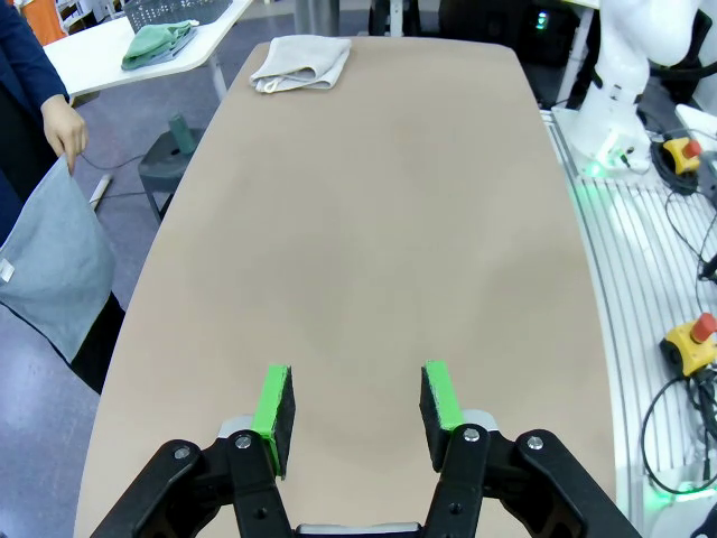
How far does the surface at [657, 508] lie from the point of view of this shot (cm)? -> The depth is 40.4 cm.
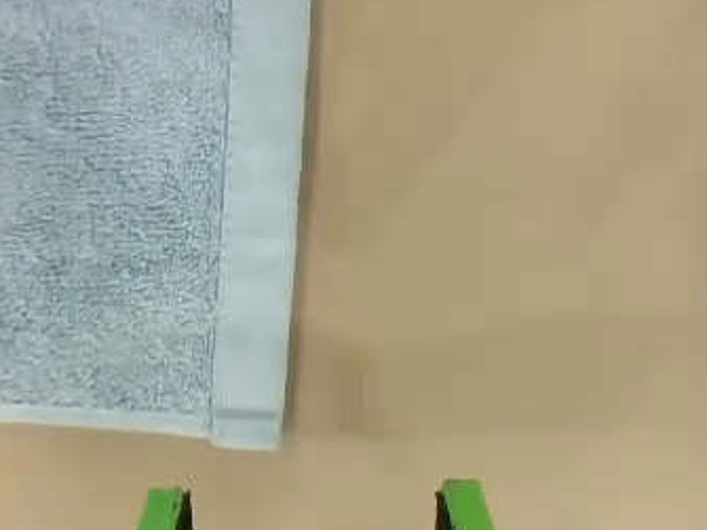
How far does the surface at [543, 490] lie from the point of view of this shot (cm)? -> The depth is 21.1 cm.
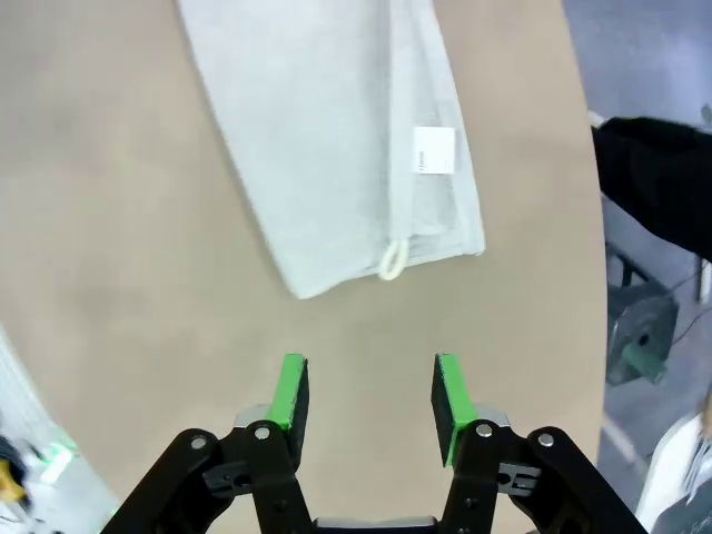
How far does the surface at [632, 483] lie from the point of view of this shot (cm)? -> The depth is 179.2 cm.
